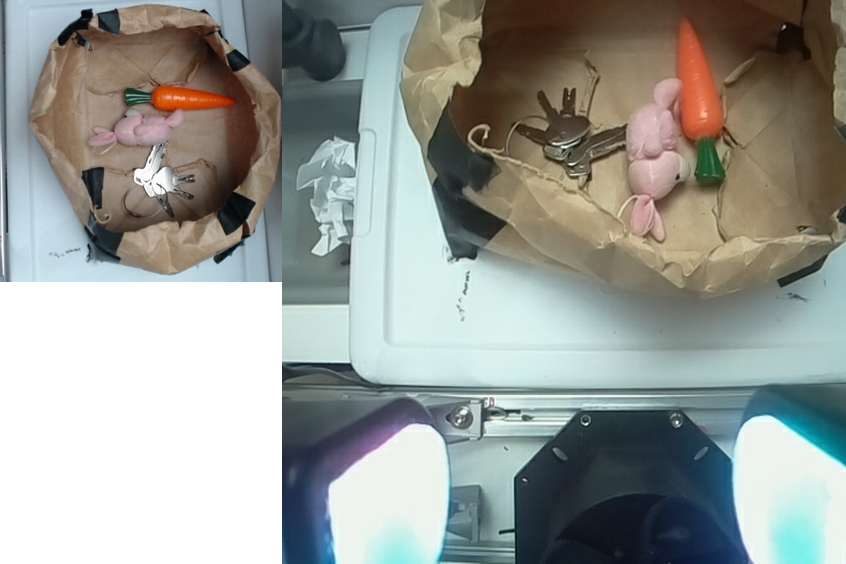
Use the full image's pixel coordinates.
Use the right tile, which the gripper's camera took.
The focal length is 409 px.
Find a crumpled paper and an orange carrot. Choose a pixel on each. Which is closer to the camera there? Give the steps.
Crumpled paper: at (330, 194), depth ≈ 32.4 cm
Orange carrot: at (697, 81), depth ≈ 28.3 cm
Depths: 28.3 < 32.4
Answer: orange carrot
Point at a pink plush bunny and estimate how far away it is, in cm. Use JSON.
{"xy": [654, 151], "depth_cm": 26.3}
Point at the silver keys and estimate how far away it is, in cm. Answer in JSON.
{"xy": [565, 131], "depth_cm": 29.4}
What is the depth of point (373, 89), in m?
0.306
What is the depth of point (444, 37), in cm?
19.4
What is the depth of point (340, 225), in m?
0.331
